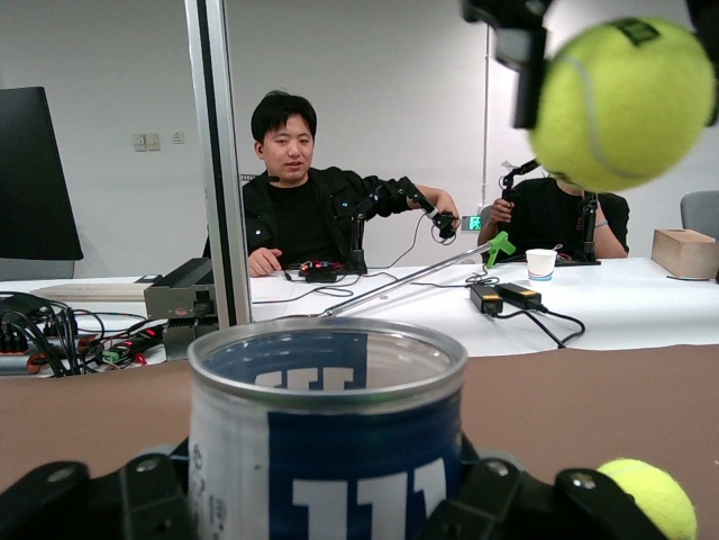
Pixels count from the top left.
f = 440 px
In gripper terms, how much left/right and up/down until the tool tip points at the tennis ball at (657, 494)?
=> right 21.3 cm, then down 10.0 cm
Is the fingertip distance to the can at (326, 426) shorter than 20 cm?
=> yes
Report the distance the tennis ball at (657, 494) lies ahead of the fingertips along the gripper's heading.
=> roughly 12.6 cm
